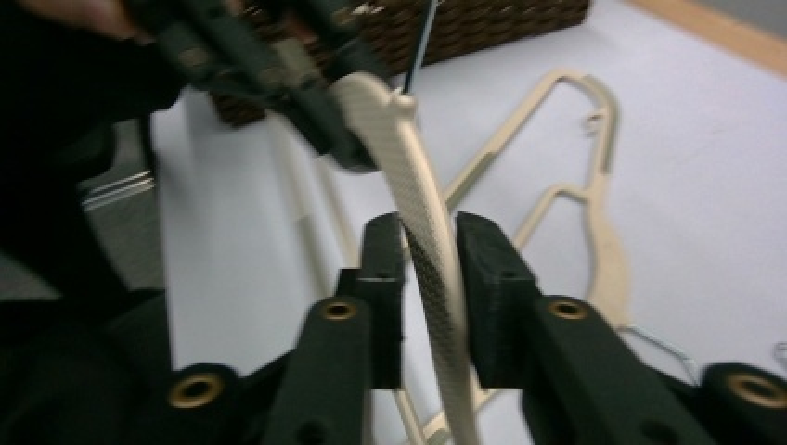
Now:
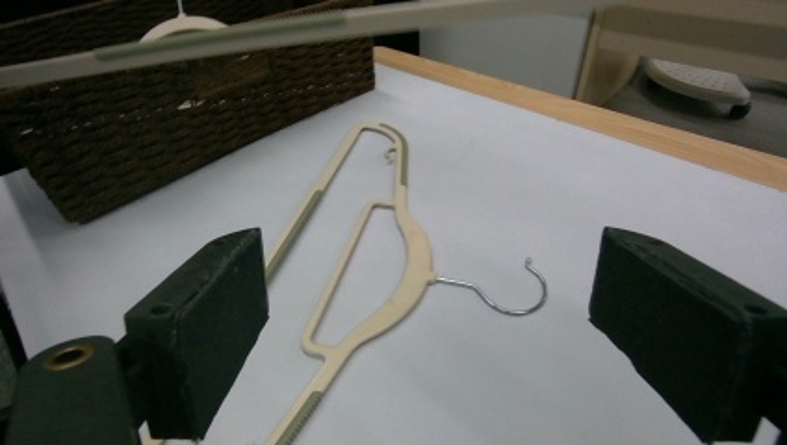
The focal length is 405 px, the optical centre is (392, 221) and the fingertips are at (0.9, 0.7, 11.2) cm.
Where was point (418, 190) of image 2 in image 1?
[624, 184]
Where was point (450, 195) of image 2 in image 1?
[669, 205]
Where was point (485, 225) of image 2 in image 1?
[716, 266]
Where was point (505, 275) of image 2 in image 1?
[740, 356]
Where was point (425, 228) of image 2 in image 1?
[626, 244]
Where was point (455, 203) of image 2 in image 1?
[675, 218]
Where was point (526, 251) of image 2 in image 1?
[777, 330]
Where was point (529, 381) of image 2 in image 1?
out of view
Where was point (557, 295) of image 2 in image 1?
out of view
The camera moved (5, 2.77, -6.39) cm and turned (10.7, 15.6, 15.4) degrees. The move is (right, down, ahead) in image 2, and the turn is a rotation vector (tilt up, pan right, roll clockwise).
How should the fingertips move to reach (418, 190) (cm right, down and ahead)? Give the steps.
In image 1: (624, 184)
Lens distortion: small
With the camera's turn undone = (624, 184) rotated by (-10.7, -15.6, -15.4) degrees = (488, 219)
Disparity in x = 488 - 418 = 70 px
Pixels from centre = 488 - 392 = 96 px
Depth = (focal length * move right - pixels from centre * move ahead) / disparity = (405 * 5 - 96 * (-6.39)) / 70 = (2025 - (-613.44)) / 70 = 2638.44 / 70 = 37.7 cm
Right of the camera = (x - centre x) * depth / focal length = (418 - 392) * 37.7 / 405 = 2.4 cm
Down from the camera = (y - centre y) * depth / focal length = (190 - 221) * 37.7 / 405 = -2.9 cm
Offset = (right, down, depth) - fingertips = (2.4, -2.9, 37.7) - (0.9, 0.7, 11.2) = (1.5, -3.6, 26.5) cm
Between the fingers? no
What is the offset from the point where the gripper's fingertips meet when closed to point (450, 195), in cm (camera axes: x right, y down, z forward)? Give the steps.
In image 1: (669, 205)
Lens distortion: small
With the camera's turn undone = (669, 205) rotated by (-10.7, -15.6, -15.4) degrees = (527, 228)
Disparity in x = 527 - 450 = 77 px
Pixels from centre = 527 - 392 = 135 px
Depth = (focal length * move right - pixels from centre * move ahead) / disparity = (405 * 5 - 135 * (-6.39)) / 77 = (2025 - (-862.65)) / 77 = 2887.65 / 77 = 37.5 cm
Right of the camera = (x - centre x) * depth / focal length = (450 - 392) * 37.5 / 405 = 5.4 cm
Down from the camera = (y - centre y) * depth / focal length = (195 - 221) * 37.5 / 405 = -2.4 cm
Offset = (right, down, depth) - fingertips = (5.4, -2.4, 37.5) - (0.9, 0.7, 11.2) = (4.5, -3.1, 26.3) cm
Between the fingers? no
